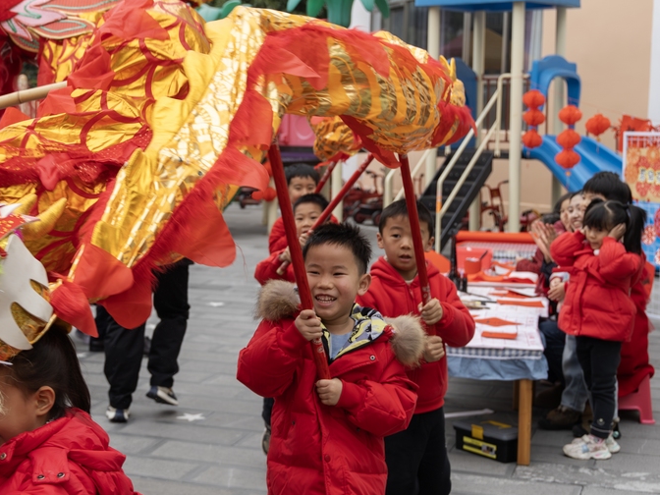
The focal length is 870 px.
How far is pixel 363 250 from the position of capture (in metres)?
2.43

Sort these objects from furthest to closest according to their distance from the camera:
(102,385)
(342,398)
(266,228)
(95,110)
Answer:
(266,228) > (102,385) > (342,398) > (95,110)

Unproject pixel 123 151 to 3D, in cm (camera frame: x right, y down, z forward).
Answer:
(-36, -17, 153)

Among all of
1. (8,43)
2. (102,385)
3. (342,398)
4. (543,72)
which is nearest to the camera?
(342,398)

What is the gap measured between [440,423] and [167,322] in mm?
2195

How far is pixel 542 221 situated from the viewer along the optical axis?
5590 millimetres

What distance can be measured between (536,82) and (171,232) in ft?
31.2

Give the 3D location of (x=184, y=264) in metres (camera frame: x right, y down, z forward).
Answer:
(-0.72, 0.09, 4.33)

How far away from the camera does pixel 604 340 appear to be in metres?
4.10

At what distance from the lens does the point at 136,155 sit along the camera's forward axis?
4.84 feet

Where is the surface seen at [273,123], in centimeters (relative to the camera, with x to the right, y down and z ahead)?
(-10, -23, 160)

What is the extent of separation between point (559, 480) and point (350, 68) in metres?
2.67

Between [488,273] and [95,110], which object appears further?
[488,273]

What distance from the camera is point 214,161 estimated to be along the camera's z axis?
4.84 ft

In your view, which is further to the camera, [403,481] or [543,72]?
[543,72]

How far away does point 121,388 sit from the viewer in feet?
14.7

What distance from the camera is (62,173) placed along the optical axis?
156cm

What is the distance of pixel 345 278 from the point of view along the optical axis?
7.57ft

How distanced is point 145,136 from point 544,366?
299 cm

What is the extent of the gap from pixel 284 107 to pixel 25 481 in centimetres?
83

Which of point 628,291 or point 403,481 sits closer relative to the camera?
point 403,481

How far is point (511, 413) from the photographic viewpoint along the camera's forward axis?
15.9ft

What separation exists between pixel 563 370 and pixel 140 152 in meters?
3.51
